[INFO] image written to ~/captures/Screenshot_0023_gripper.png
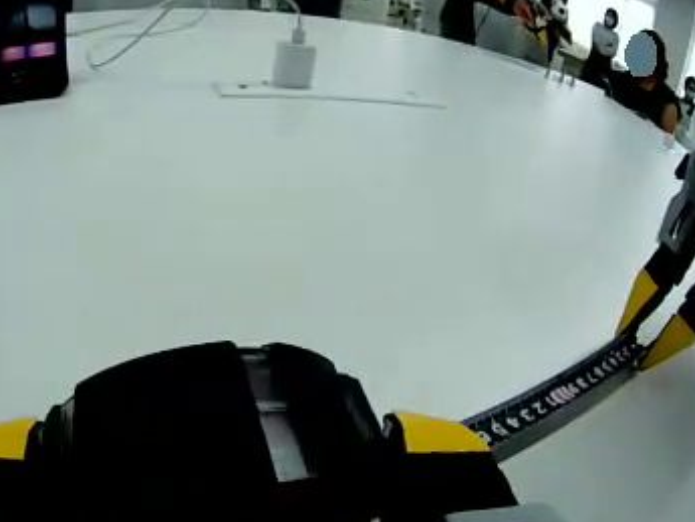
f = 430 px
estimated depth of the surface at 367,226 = 28.6 cm
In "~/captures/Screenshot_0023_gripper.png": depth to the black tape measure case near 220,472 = 6.9 cm
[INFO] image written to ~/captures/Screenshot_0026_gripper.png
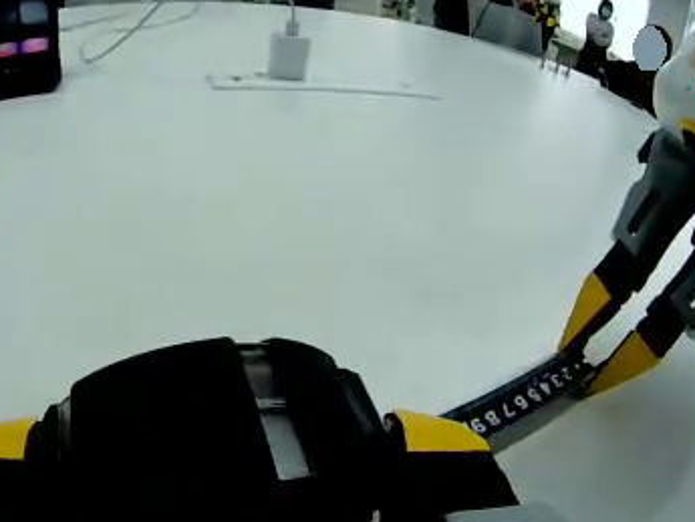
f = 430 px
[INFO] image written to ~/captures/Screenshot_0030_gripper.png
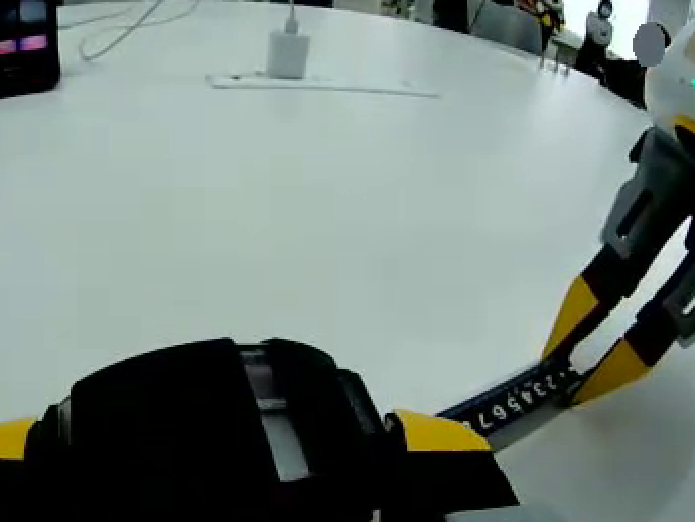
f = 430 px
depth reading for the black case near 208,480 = 6.9 cm
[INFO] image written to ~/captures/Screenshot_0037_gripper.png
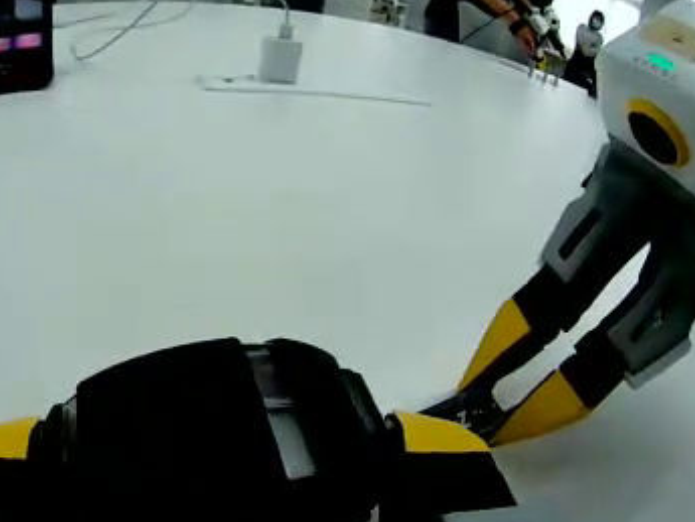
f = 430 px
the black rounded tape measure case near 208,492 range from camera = 6.9 cm
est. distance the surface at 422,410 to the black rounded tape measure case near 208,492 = 12.7 cm
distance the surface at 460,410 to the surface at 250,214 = 16.8 cm
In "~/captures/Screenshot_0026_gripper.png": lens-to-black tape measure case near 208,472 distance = 6.7 cm
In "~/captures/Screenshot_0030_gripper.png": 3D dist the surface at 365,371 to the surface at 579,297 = 11.9 cm
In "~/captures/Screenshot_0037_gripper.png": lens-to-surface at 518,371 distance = 22.8 cm
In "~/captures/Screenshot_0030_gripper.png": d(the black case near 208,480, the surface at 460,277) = 22.0 cm
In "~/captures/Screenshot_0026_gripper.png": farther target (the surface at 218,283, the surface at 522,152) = the surface at 522,152
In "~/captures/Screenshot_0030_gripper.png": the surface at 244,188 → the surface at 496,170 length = 25.6 cm
